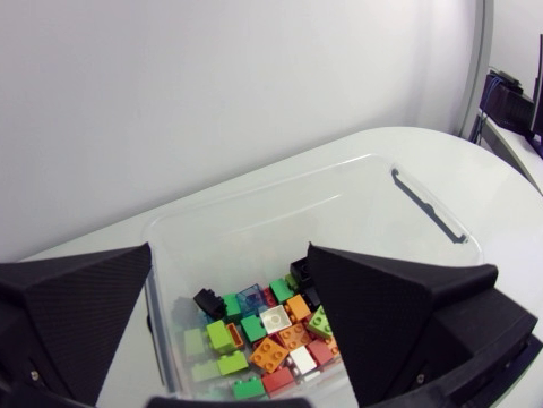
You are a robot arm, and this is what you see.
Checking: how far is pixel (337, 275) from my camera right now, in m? About 0.085 metres.
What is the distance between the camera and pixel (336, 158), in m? About 0.600 metres.
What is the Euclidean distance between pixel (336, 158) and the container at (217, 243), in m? About 0.430 metres.
